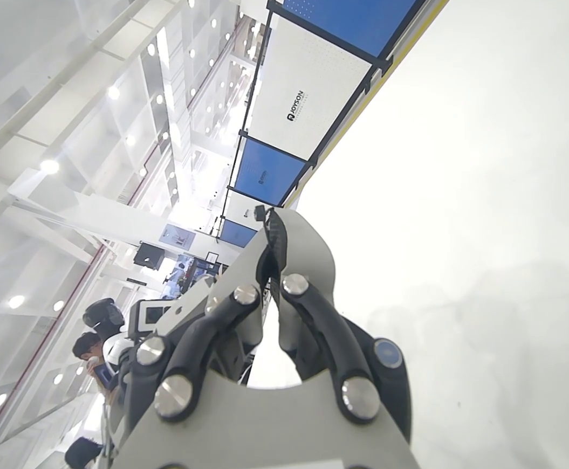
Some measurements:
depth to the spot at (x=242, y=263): 10.8 cm
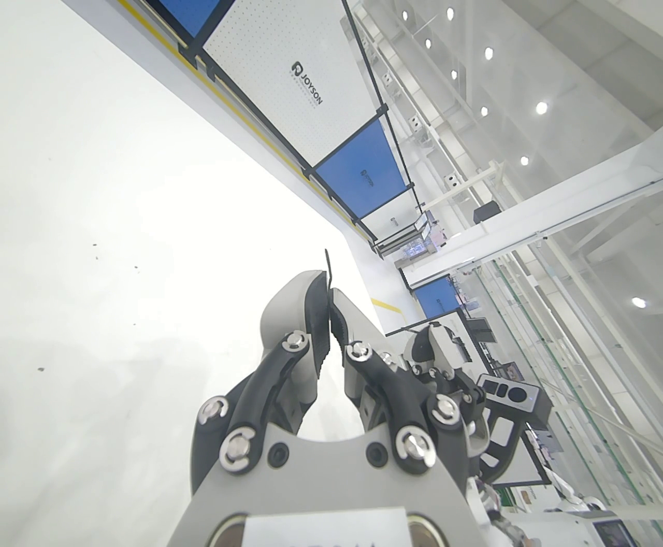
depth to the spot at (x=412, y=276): 333.7 cm
